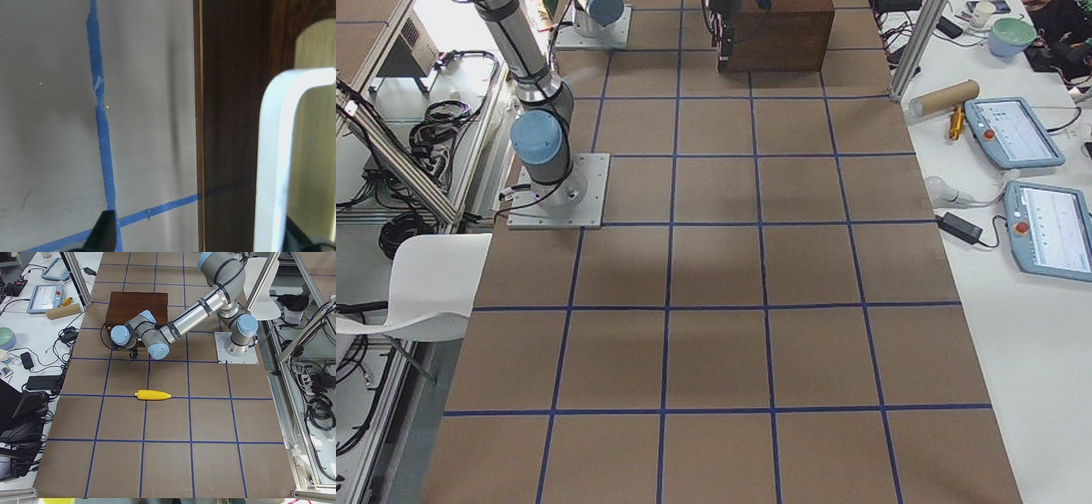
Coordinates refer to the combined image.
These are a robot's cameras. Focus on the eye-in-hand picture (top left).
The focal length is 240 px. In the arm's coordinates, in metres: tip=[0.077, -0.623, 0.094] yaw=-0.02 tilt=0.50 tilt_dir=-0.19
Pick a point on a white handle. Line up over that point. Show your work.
White handle: pixel (273, 158)
Going straight down, the gripper lands at: (135, 167)
Offset right in the image ~ 0.026 m
Offset up in the image ~ 0.047 m
Image right, in the arm's axes = (cos(yaw), sin(yaw)) = (cos(-0.02), sin(-0.02)) = (1.000, -0.020)
Image up, in the arm's axes = (-sin(yaw), cos(yaw)) = (0.020, 1.000)
Move = offset right * image right + offset up * image up = 0.026 * (1.000, -0.020) + 0.047 * (0.020, 1.000) = (0.027, 0.046) m
Target = tip + move = (0.077, -0.623) + (0.027, 0.046) = (0.104, -0.577) m
Distance to move = sqrt(0.027**2 + 0.046**2) = 0.053 m
Lined up before moving (within 0.02 m)? 0.053 >= 0.02, so no
